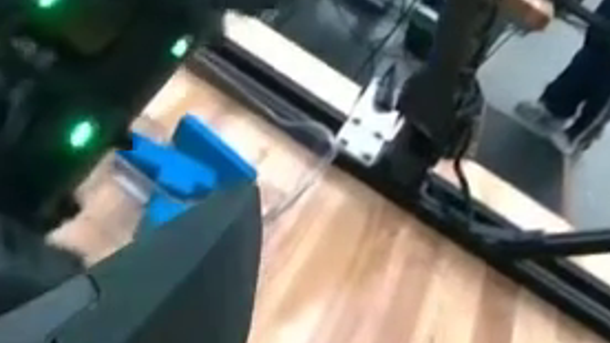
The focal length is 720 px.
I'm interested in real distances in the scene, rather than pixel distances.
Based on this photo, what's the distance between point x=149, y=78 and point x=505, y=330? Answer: 51.9 centimetres
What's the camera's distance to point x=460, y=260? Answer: 77.5 centimetres
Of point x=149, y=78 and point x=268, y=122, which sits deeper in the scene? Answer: Point x=268, y=122
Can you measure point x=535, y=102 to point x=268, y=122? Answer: 261.9 centimetres
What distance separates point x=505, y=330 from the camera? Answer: 72.6 centimetres
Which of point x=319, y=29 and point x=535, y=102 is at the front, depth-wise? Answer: Point x=319, y=29
